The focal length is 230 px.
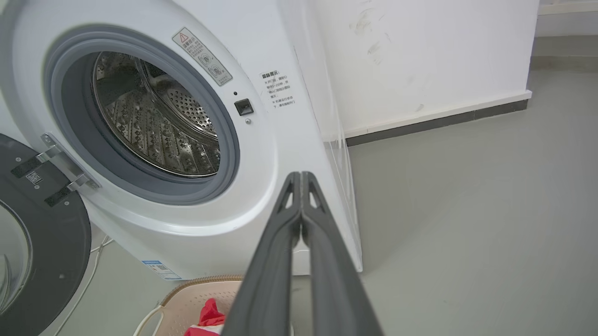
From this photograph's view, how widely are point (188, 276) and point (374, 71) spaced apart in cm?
91.4

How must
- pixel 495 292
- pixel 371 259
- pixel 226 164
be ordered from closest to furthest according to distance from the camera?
pixel 226 164, pixel 495 292, pixel 371 259

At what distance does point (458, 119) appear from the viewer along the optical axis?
0.880 metres

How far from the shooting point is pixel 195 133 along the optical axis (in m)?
0.843

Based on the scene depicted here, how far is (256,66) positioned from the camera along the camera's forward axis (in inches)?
11.04

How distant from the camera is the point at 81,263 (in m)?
0.469

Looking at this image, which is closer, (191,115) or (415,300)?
(415,300)

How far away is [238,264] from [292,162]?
1.220ft

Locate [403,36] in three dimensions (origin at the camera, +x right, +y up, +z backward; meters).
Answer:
(0.348, 0.425, -0.743)

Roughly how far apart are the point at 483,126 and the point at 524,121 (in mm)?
127

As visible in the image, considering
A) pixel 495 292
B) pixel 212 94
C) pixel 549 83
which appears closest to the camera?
pixel 212 94

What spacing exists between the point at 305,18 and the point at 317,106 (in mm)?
199

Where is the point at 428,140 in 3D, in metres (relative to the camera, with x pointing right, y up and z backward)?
(0.508, 0.098, -0.886)

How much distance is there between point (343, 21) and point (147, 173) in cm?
73.0

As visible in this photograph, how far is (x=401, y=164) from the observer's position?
2.724 feet

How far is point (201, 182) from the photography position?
0.528 metres

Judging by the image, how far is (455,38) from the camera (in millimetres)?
721

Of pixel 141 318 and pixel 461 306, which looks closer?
pixel 461 306

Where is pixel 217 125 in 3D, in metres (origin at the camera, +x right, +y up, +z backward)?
(-0.124, 0.062, -0.356)

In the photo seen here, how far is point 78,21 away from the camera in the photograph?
0.288 meters

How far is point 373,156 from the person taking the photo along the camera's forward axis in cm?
92.4

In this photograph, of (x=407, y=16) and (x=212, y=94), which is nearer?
(x=212, y=94)

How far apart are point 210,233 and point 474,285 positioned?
0.581m
